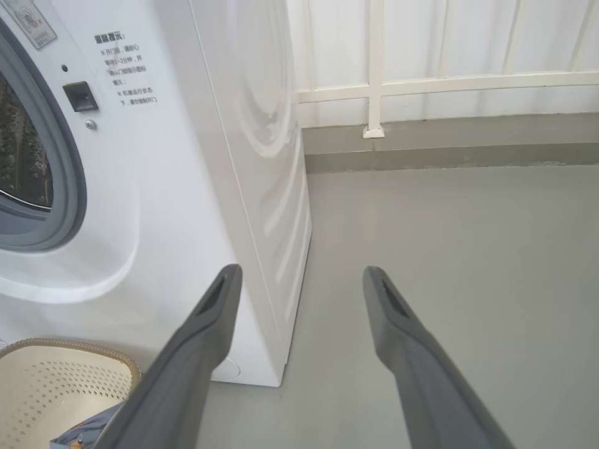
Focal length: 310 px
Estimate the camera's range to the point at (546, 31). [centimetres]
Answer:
83.9 centimetres
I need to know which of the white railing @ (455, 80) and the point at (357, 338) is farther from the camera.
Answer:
the white railing @ (455, 80)
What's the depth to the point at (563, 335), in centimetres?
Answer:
48.5 centimetres
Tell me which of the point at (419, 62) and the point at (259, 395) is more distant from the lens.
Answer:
the point at (419, 62)
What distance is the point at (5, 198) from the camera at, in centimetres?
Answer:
41.2 centimetres
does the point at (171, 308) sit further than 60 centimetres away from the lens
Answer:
no
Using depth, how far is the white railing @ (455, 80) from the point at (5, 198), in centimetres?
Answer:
109.6 centimetres
